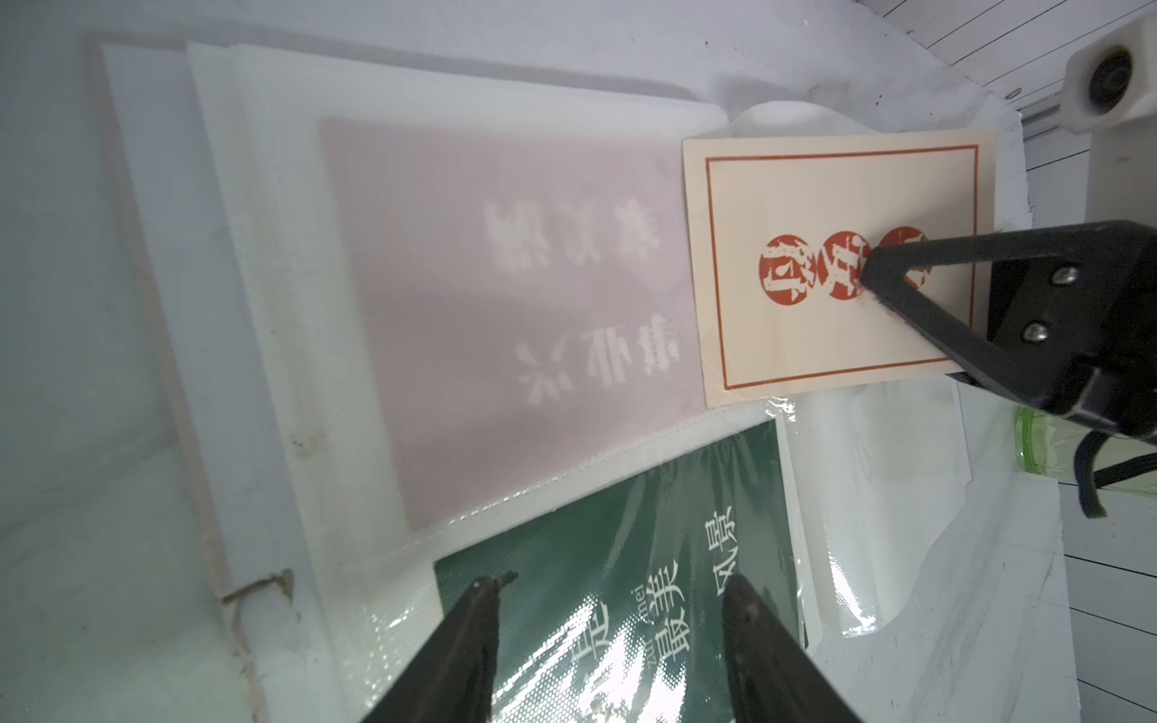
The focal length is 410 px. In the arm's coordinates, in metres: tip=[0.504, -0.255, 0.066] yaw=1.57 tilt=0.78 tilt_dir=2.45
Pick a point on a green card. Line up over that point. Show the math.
Green card: at (624, 563)
Spot straight below the gripper: (534, 545)
Gap right in the picture ≈ 0.033 m
Gap up in the picture ≈ -0.011 m
Picture right, in the arm's axes = (cos(yaw), sin(yaw)) = (cos(1.57), sin(1.57)) = (0.001, 1.000)
Picture up, in the arm's axes = (-sin(yaw), cos(yaw)) = (-1.000, 0.001)
Move = gap right × picture right + gap up × picture up = 0.033 × (0.001, 1.000) + (-0.011) × (-1.000, 0.001) = (0.011, 0.033) m
Target = tip + move = (0.504, -0.255) + (0.011, 0.033) = (0.515, -0.222) m
Length of the move = √(0.011² + 0.033²) = 0.035 m
Lined up before moving (within 0.02 m)? 0.035 ≥ 0.02, so no
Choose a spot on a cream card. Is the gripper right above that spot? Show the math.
Cream card: at (793, 204)
Spot straight below the gripper: (534, 545)
Gap right in the picture ≈ 0.106 m
Gap up in the picture ≈ 0.120 m
Picture right, in the arm's axes = (cos(yaw), sin(yaw)) = (cos(1.57), sin(1.57)) = (0.001, 1.000)
Picture up, in the arm's axes = (-sin(yaw), cos(yaw)) = (-1.000, 0.001)
Move = gap right × picture right + gap up × picture up = 0.106 × (0.001, 1.000) + 0.120 × (-1.000, 0.001) = (-0.120, 0.106) m
Target = tip + move = (0.504, -0.255) + (-0.120, 0.106) = (0.384, -0.149) m
Length of the move = √((-0.120)² + 0.106²) = 0.160 m
Lined up (within 0.02 m)? 0.160 ≥ 0.02, so no
